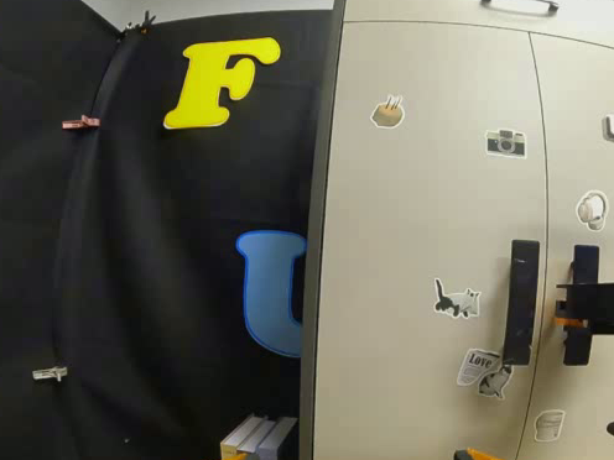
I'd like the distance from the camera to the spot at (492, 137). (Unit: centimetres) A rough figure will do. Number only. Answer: 42
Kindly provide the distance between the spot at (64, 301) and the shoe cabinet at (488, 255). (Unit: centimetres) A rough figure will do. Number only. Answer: 95
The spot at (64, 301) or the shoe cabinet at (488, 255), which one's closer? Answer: shoe cabinet at (488, 255)
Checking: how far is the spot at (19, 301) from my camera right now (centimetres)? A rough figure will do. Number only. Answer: 73
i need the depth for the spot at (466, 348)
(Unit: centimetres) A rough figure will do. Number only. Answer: 40
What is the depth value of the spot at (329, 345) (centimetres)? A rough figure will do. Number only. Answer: 43
